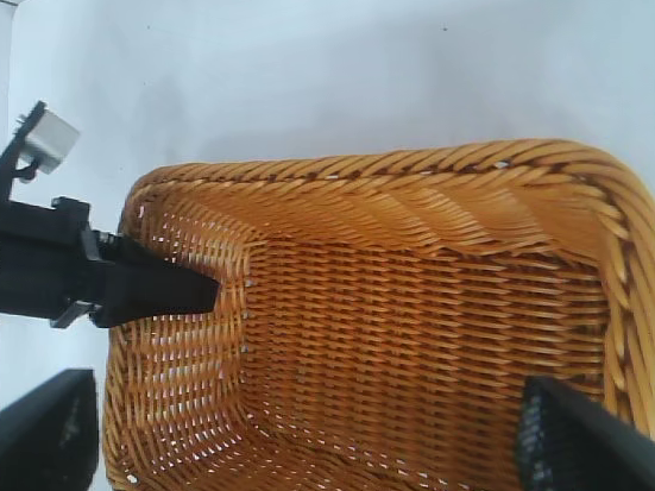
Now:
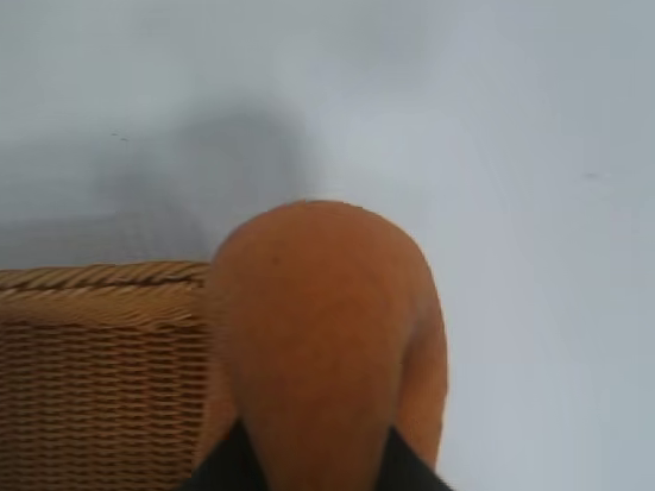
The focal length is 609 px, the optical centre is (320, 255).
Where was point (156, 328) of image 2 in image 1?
[437, 255]
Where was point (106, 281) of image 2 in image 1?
[413, 169]
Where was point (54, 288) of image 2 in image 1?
[346, 178]
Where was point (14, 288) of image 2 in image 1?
[301, 178]
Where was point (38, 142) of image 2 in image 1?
[325, 43]
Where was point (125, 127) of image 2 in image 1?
[426, 18]
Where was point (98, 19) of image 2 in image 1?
out of view
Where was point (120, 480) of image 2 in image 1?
[376, 423]
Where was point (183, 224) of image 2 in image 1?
[486, 131]
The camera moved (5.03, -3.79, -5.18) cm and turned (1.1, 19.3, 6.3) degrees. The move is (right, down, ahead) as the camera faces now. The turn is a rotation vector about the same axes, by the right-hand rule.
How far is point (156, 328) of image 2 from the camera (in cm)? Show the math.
Same point in image 1: (437, 255)
Lens distortion: small
Corrected for the turn = (437, 255) rotated by (-1.1, -19.3, -6.3) degrees = (230, 265)
Shift in x = 230 - 156 = 74 px
Pixels from centre = 230 - 320 = -90 px
Depth = (focal length * move right - pixels from centre * move ahead) / shift = (609 * 5.03 - (-90) * (-5.18)) / 74 = (3063.27 - 466.2) / 74 = 2597.07 / 74 = 35.1 cm
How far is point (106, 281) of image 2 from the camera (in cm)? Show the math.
Same point in image 1: (413, 169)
Lens distortion: small
Corrected for the turn = (413, 169) rotated by (-1.1, -19.3, -6.3) degrees = (197, 182)
Shift in y = 182 - 281 = -99 px
Pixels from centre = 182 - 255 = -73 px
Depth = (focal length * move down - pixels from centre * move ahead) / shift = (609 * (-3.79) - (-73) * (-5.18)) / (-99) = (-2308.11 - 378.14) / (-99) = -2686.25 / (-99) = 27.1 cm
